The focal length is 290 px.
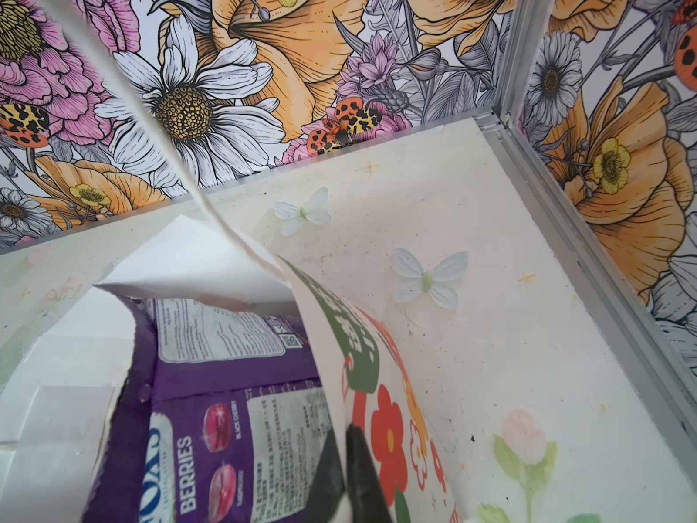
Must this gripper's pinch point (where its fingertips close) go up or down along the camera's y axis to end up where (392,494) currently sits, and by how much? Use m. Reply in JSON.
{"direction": "down", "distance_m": 0.031}

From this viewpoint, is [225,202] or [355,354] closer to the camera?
[355,354]

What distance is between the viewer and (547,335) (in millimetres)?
351

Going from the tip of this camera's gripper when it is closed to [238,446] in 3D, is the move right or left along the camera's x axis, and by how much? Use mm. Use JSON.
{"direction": "left", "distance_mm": 50}

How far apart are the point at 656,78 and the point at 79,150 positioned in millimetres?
848

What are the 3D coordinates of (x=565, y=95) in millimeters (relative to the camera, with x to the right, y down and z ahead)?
(321, -228, 447)

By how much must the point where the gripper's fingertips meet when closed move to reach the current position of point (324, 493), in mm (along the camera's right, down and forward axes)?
(-5, -5, -29)

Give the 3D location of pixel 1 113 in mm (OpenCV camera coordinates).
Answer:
(-558, -222, 474)

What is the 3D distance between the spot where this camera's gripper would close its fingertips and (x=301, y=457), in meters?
0.067

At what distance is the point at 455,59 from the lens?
1.721ft

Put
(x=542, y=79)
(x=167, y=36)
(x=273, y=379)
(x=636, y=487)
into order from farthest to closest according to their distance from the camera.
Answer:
(x=542, y=79) → (x=167, y=36) → (x=636, y=487) → (x=273, y=379)

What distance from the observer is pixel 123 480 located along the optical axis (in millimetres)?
104

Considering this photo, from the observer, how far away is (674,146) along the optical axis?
31.5 centimetres

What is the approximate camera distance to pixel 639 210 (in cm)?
36.6

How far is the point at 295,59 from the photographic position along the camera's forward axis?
486mm

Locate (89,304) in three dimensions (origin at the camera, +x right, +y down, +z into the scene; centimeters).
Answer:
(-13.8, 2.1, 15.3)

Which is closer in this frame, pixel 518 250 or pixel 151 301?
pixel 151 301

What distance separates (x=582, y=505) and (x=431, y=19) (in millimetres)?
607

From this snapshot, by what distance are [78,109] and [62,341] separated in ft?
1.725

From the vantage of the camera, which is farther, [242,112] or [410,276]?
[242,112]

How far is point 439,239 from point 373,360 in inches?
13.58

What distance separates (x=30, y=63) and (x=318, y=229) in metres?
0.473

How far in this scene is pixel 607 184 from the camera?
15.86 inches

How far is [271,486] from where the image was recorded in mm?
131

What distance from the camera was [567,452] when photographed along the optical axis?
0.949ft

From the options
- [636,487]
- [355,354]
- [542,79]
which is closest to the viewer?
[355,354]

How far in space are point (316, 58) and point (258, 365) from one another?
49.1cm
